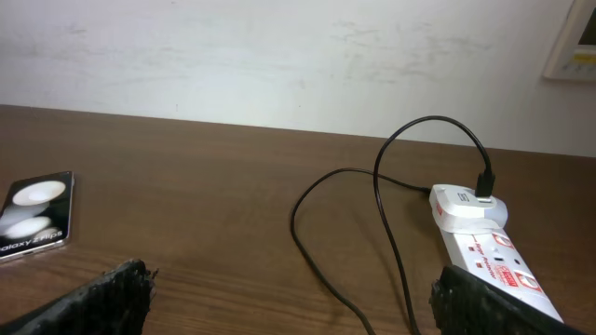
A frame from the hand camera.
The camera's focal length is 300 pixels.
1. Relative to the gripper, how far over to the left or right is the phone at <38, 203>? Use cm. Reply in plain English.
The arm's lateral step to align the jaws with the phone at <38, 203> is 33.0 cm left.
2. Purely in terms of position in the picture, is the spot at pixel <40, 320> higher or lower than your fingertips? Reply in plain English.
The spot at pixel <40, 320> is lower in the picture.
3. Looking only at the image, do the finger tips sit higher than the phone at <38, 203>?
No.
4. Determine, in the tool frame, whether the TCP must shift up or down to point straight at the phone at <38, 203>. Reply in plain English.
To aim directly at the phone at <38, 203>, the end effector must shift, in its own frame, down.
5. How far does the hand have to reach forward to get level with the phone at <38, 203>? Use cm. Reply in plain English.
Along the gripper's pointing direction, the phone at <38, 203> lies ahead of the fingertips by 25.5 cm.
